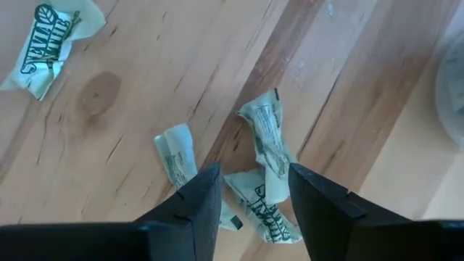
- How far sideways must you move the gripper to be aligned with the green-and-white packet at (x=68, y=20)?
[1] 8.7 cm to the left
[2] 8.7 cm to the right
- [1]
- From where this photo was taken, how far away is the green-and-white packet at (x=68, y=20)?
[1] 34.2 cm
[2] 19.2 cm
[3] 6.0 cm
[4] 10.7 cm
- [4]
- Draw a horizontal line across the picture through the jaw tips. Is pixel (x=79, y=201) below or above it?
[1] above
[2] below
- [2]
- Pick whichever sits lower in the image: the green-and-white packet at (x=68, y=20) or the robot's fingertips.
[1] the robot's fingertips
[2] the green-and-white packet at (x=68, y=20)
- [1]
